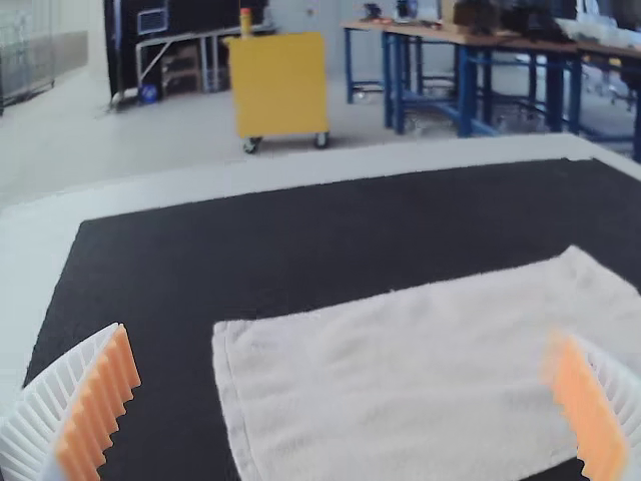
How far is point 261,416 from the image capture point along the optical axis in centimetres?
41.0

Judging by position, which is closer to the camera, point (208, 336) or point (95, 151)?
point (208, 336)

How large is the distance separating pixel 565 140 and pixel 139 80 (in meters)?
6.096

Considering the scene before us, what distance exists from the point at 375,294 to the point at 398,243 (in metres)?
0.129

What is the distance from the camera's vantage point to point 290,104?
3.682 metres

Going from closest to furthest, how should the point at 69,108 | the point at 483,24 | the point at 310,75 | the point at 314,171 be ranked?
1. the point at 314,171
2. the point at 483,24
3. the point at 310,75
4. the point at 69,108

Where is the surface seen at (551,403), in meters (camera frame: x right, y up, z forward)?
(0.163, -0.121, 0.397)

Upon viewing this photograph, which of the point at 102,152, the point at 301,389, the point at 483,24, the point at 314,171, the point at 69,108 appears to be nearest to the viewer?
the point at 301,389

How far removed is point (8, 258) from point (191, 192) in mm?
352

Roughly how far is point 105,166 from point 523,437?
13.091 ft

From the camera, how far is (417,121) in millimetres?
4415

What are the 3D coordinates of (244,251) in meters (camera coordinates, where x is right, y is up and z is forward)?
(-0.126, -0.001, 0.688)

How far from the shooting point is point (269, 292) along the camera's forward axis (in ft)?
1.940

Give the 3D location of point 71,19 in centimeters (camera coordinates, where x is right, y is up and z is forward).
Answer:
(-392.3, 330.4, 629.2)

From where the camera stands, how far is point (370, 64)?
20.189ft

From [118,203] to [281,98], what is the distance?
292.9 centimetres

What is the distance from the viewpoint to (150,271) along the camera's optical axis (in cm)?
64.7

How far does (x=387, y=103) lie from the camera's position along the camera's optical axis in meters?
4.590

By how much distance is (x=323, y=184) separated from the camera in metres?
0.913

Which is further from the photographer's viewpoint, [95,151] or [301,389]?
[95,151]

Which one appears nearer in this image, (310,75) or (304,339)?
(304,339)

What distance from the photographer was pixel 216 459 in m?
0.368

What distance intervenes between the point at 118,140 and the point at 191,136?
0.784 m
